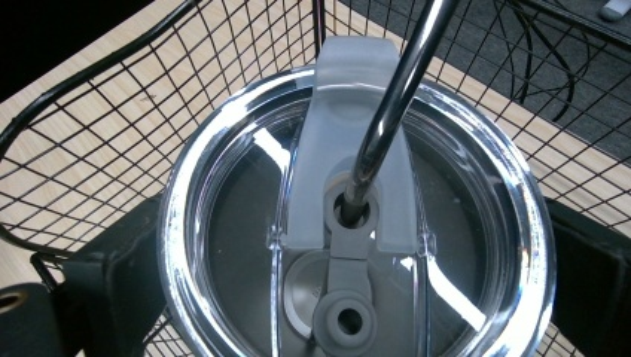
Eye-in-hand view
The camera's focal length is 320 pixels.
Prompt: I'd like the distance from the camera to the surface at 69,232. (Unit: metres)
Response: 0.262 metres from the camera.

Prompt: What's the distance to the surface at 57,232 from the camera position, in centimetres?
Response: Roughly 26.5 centimetres from the viewpoint.

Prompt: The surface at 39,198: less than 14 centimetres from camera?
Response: no

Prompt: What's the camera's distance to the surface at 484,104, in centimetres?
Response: 29.1 centimetres or so.

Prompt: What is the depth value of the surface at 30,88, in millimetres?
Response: Roughly 332 millimetres from the viewpoint.

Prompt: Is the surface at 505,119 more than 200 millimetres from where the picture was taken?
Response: yes

